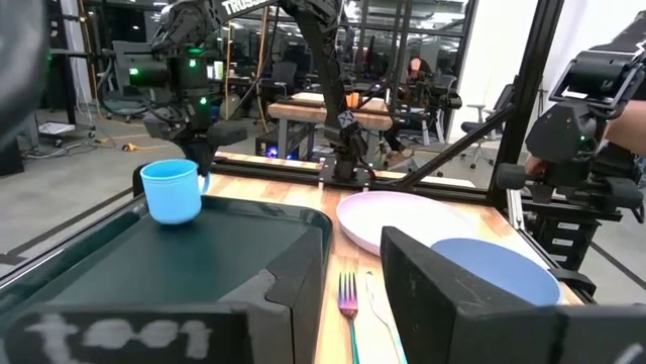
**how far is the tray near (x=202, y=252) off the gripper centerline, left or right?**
The lateral shift required before the jaws line up with the tray near (x=202, y=252) is 19.7 cm to the left.

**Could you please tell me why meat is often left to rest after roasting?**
Resting helps the meat hold on to its juices when it is cut.

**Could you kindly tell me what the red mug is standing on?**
The mug is blue; it's on a dark tray.

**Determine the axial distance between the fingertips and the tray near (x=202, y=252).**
The gripper's remaining advance to be level with the tray near (x=202, y=252) is 33.2 cm.

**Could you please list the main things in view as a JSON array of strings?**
["cup", "tray", "plates", "fork", "knife", "wooden table", "robot arms", "office chairs"]

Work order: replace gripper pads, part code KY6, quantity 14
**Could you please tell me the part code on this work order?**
The part code is KY6.

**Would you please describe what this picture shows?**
A robot workspace in a large room, with tableware laid out on a wooden table and black robotic arms around it.

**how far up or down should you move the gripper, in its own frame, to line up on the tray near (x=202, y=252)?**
The up/down offset of the tray near (x=202, y=252) from the tool axis, in the gripper frame, is 20.8 cm down.

